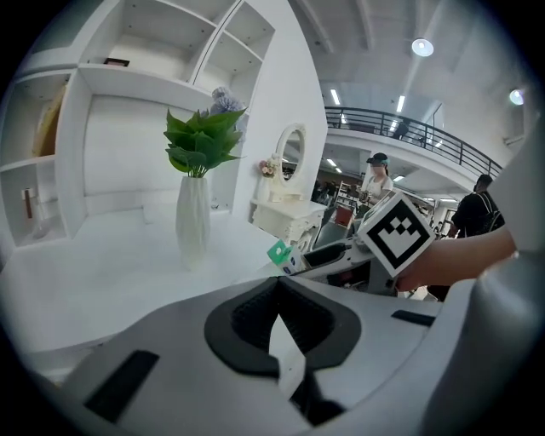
At what distance from the camera does the white vase near x=193, y=224 appear? Answer: about 22 cm
Which object lies further away from the lens, pixel x=169, y=242 or pixel x=356, y=148? Answer: pixel x=356, y=148
Can you tell how far pixel x=339, y=121 is from the camera? Answer: about 342 cm
Depth of pixel x=381, y=139 from the viewer? Answer: about 265 cm
What's the depth of pixel x=302, y=245 in this frame? Answer: about 145 cm
